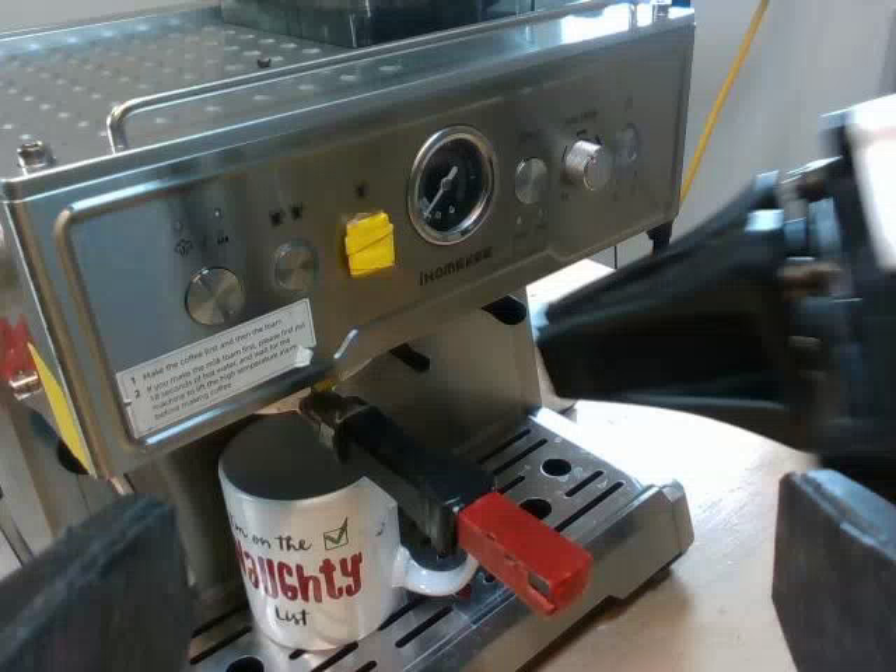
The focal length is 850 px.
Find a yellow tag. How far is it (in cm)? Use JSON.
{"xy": [368, 242], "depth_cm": 30.5}
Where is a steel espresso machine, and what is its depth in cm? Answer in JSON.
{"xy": [168, 266], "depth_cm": 25.8}
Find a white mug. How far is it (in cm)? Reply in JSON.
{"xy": [294, 560], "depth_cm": 39.3}
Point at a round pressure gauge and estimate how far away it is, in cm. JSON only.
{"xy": [451, 184], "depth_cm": 32.9}
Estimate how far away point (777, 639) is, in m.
0.48
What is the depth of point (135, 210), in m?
0.24
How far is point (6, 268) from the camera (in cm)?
25.0
